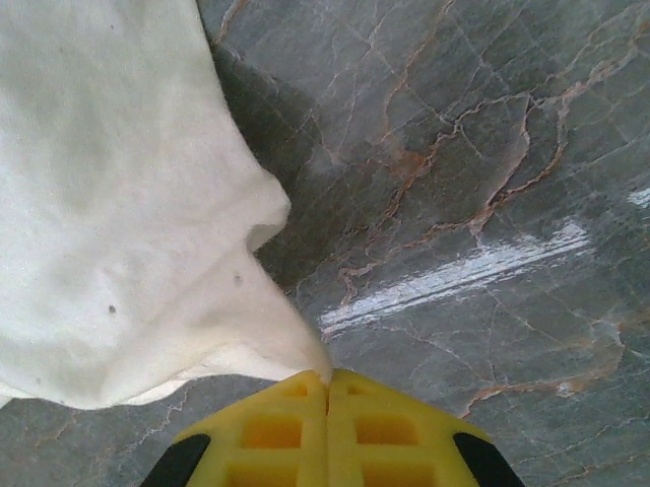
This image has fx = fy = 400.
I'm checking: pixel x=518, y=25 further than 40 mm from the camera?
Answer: Yep
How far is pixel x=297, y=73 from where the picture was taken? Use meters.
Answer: Around 0.120 m
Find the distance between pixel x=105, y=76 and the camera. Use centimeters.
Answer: Around 13.4 cm
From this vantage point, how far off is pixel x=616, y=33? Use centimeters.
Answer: Around 9.1 cm
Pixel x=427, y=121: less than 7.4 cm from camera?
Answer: Nope
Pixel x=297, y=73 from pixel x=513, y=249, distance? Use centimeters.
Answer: Around 8.4 cm
